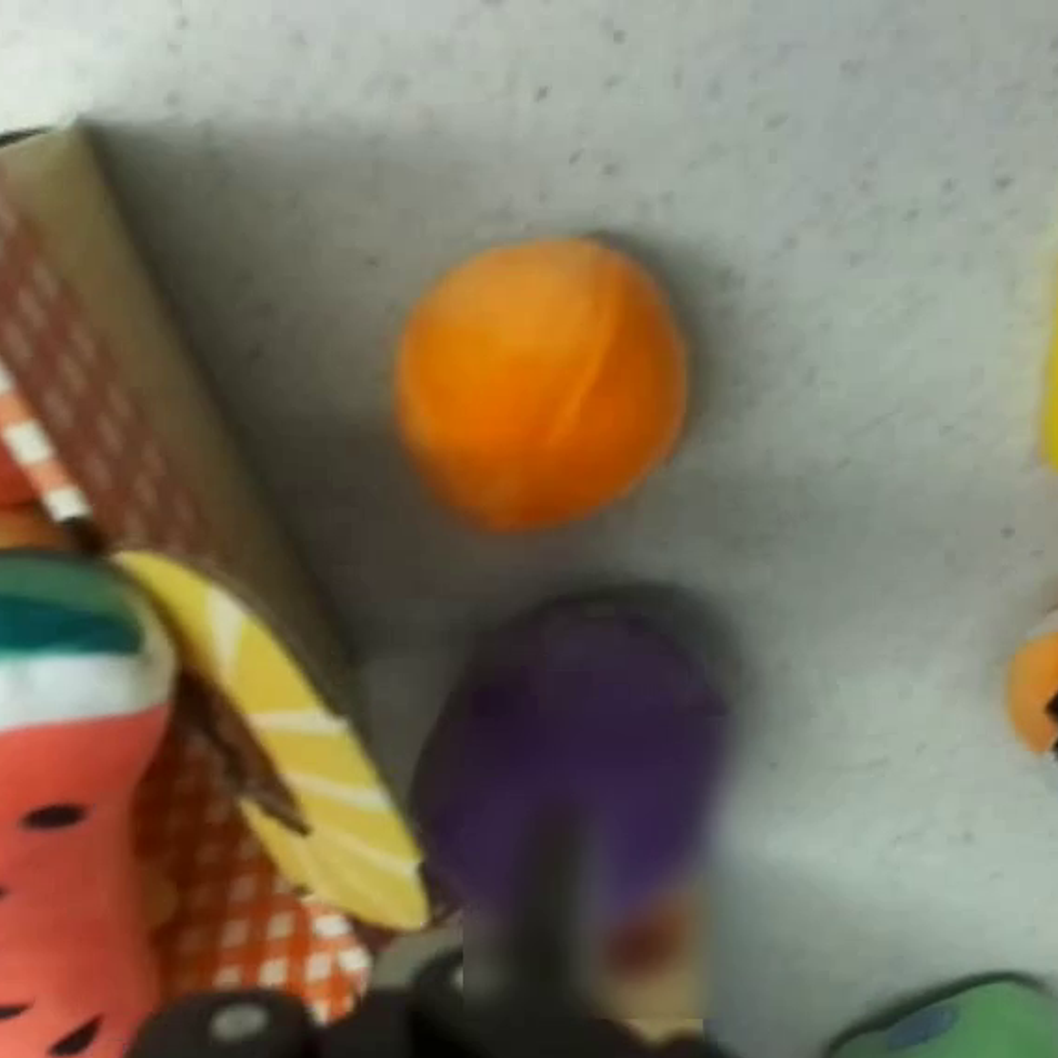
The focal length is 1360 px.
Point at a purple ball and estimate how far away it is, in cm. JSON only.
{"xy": [584, 718], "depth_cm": 28.9}
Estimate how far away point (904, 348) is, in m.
0.281
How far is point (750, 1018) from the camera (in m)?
0.438
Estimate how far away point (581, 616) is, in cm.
30.2
